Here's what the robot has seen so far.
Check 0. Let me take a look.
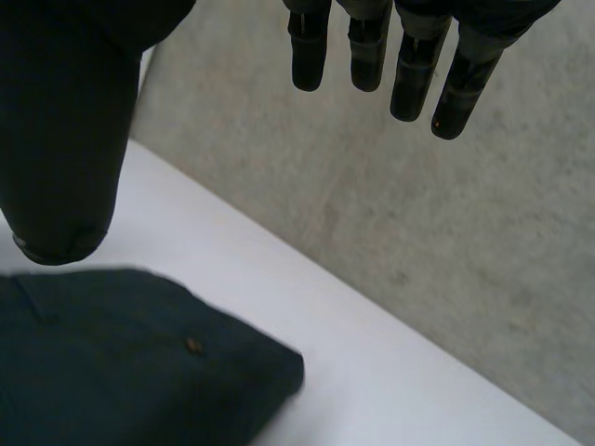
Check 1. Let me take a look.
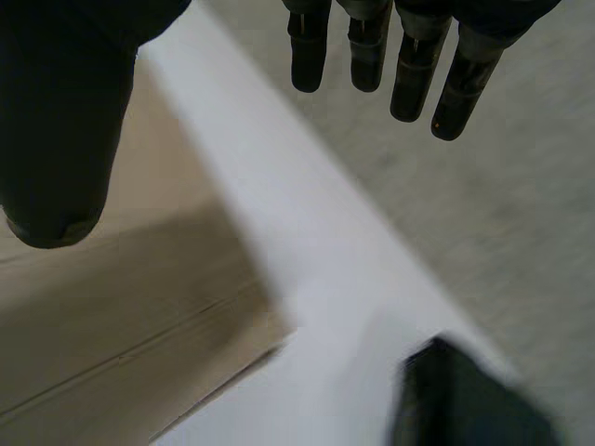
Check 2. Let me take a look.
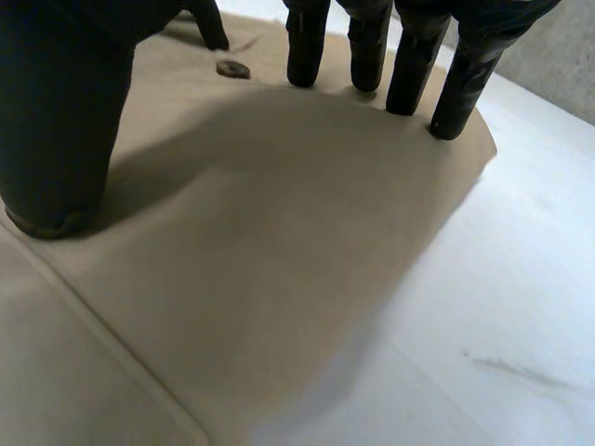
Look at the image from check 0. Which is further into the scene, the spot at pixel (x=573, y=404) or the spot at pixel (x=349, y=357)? the spot at pixel (x=573, y=404)
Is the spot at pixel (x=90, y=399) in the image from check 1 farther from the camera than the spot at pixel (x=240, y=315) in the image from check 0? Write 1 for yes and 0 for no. 0
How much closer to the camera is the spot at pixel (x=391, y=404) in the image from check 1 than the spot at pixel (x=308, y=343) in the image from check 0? 0.144 meters
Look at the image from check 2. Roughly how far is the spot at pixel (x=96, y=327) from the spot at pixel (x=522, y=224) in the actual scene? 0.239 meters
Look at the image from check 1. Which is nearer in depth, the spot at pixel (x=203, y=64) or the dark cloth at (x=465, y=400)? the dark cloth at (x=465, y=400)
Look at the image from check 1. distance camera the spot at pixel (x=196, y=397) 0.216 meters
